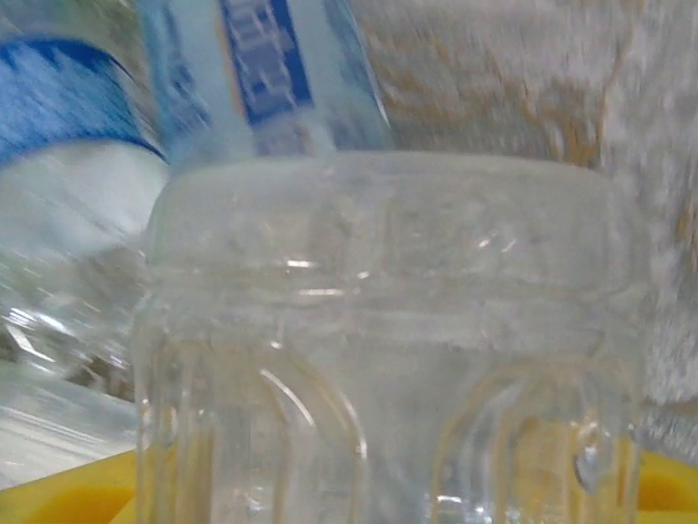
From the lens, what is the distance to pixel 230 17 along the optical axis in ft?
0.39

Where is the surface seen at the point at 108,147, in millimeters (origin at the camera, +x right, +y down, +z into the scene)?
(-64, -31, 135)

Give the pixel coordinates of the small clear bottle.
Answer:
[383, 337]

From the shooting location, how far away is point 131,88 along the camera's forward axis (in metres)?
0.16

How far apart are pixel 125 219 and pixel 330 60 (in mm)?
80

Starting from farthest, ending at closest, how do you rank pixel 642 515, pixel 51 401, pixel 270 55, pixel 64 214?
pixel 51 401
pixel 64 214
pixel 270 55
pixel 642 515

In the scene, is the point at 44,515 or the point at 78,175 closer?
the point at 44,515

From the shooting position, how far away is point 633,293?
13.9cm

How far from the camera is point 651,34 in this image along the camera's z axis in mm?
150

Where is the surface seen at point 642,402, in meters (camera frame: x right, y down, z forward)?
(0.079, 0.038, 0.133)

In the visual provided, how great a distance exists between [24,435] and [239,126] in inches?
5.81

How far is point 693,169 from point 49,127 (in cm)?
17.6

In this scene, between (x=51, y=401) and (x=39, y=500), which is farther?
(x=51, y=401)

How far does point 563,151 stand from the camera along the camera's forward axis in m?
0.15

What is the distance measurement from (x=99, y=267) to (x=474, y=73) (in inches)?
5.54

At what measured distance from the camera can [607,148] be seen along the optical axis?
14.9cm

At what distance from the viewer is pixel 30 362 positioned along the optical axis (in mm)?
187

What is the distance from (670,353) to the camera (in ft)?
0.45
